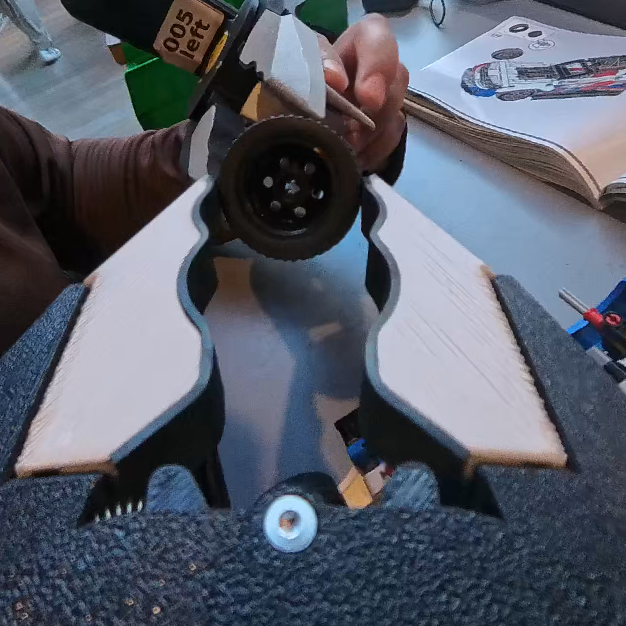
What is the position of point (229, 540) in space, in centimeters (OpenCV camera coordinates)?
(-0.9, 2.4, 5.5)

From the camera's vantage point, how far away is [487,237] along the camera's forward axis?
0.337 m

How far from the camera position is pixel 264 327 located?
1.136 feet

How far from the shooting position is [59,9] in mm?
4041

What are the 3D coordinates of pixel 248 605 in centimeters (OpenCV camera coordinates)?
(-0.6, 2.8, 5.1)

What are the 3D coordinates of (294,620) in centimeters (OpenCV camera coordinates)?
(-0.2, 2.8, 5.1)

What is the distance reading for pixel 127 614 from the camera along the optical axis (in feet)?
0.165

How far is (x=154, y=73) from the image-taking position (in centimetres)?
47.6

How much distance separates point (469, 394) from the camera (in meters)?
0.076

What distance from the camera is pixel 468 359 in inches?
3.18

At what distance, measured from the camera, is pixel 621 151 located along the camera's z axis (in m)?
0.316

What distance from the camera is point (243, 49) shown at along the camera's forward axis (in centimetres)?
20.1
